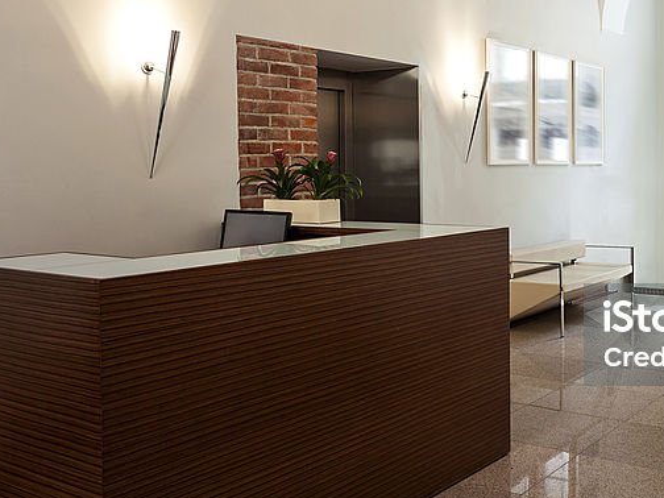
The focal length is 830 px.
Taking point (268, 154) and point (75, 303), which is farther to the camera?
point (268, 154)

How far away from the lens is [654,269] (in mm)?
10331

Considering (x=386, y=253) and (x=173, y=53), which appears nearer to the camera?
(x=386, y=253)

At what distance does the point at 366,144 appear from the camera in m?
6.54

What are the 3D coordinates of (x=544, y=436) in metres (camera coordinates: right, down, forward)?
(1.07, 0.95, 4.18)

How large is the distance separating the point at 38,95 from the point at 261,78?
4.74 ft

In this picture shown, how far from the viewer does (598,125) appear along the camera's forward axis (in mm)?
8873

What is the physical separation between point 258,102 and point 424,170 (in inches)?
71.0

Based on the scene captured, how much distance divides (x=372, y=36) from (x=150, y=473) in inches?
161

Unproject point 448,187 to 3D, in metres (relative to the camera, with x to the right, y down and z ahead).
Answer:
(0.95, -0.50, 6.74)

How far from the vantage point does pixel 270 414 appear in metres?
2.83

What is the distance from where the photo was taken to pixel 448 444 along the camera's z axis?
11.8ft

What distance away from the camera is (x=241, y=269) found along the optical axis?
8.90ft

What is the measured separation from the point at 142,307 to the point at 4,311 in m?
0.47

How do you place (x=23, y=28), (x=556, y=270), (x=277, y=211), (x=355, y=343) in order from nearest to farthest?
(x=355, y=343), (x=23, y=28), (x=277, y=211), (x=556, y=270)

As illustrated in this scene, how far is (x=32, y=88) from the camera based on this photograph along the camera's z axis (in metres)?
3.99

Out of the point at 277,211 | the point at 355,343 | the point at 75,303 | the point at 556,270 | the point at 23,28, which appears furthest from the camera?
the point at 556,270

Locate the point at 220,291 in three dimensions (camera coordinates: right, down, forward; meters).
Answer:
(-0.33, 0.13, 2.65)

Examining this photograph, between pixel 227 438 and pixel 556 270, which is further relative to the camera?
pixel 556 270

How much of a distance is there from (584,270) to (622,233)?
7.02 ft

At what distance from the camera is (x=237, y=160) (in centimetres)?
499

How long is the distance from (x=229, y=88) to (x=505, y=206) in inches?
132

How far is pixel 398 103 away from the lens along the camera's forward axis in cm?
639
